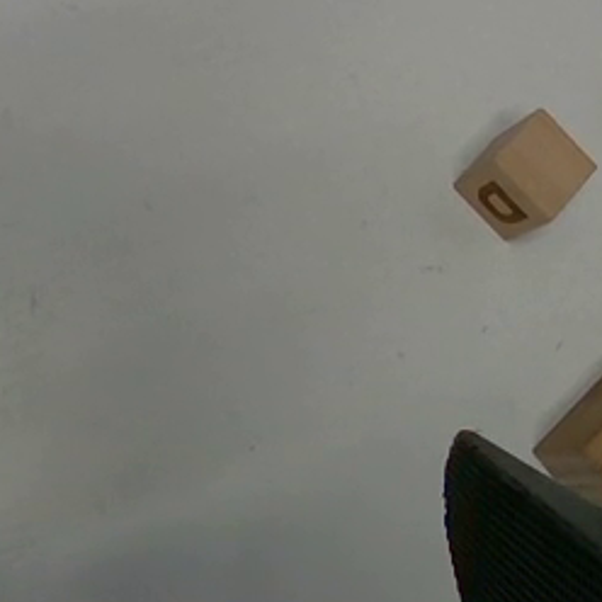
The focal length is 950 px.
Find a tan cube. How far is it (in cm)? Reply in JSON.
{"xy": [527, 175], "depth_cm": 32.6}
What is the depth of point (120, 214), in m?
0.32
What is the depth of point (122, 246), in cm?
32.0
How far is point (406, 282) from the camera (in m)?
0.34
